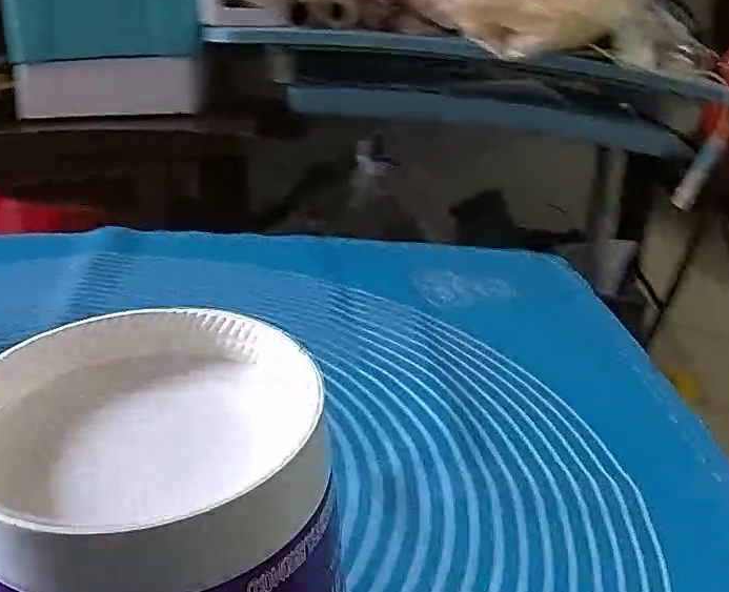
Of the purple cup at pixel x=159, y=539 and the surface at x=344, y=49, nearest the camera position is the purple cup at pixel x=159, y=539.
The distance between the lens and the surface at x=68, y=198 is 112.2cm.
The z-distance from the camera to the surface at x=628, y=166 is 133.7cm.
